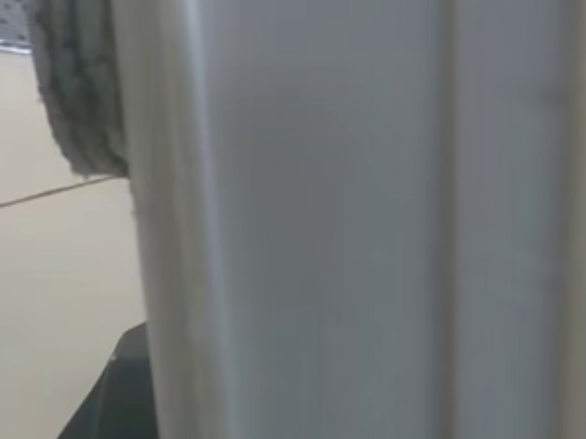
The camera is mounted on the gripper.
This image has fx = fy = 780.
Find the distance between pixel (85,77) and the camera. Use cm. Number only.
6
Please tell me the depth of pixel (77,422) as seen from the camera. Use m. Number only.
0.07
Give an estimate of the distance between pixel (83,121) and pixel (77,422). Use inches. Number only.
1
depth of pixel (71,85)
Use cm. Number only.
6
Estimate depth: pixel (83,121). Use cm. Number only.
6
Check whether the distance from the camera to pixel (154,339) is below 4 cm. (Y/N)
N
